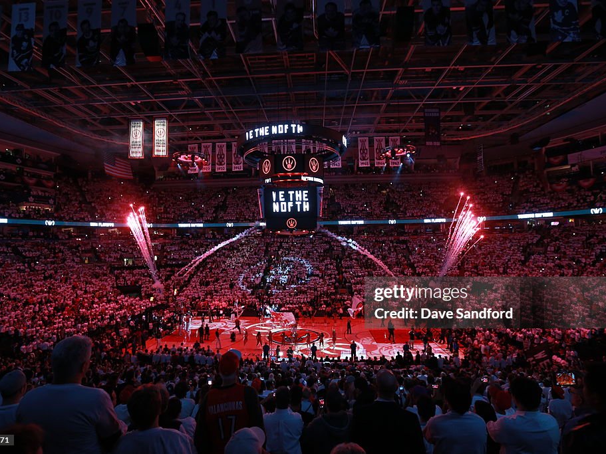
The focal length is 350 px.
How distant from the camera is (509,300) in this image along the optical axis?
2202cm

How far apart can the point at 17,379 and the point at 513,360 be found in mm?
16988

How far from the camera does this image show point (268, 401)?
20.6 ft

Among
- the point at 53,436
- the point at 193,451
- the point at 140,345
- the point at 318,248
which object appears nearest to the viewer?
the point at 53,436

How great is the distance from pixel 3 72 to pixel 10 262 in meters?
18.1

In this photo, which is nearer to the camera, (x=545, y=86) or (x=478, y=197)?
(x=545, y=86)

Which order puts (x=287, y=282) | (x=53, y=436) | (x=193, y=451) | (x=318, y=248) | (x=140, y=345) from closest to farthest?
(x=53, y=436) < (x=193, y=451) < (x=140, y=345) < (x=287, y=282) < (x=318, y=248)

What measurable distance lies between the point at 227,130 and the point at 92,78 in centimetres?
1173

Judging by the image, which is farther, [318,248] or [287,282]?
[318,248]

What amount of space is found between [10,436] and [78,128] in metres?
30.9

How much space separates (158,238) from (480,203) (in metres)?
38.2

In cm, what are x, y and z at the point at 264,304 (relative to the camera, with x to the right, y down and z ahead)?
(-325, 650, 2930)

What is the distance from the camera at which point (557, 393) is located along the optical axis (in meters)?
7.73

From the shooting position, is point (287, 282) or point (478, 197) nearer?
point (287, 282)

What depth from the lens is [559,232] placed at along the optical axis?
33.0m

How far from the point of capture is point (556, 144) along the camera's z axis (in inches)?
1389

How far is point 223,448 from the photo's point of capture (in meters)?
3.19

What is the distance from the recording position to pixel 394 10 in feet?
45.8

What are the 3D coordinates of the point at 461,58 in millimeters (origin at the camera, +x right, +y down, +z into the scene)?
(8328, -8907, 18627)

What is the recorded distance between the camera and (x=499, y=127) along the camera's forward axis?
29120mm

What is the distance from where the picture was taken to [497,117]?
27.8 m

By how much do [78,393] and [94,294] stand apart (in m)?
28.6

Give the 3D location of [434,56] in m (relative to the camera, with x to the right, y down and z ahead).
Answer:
(6.81, -8.87, 18.31)
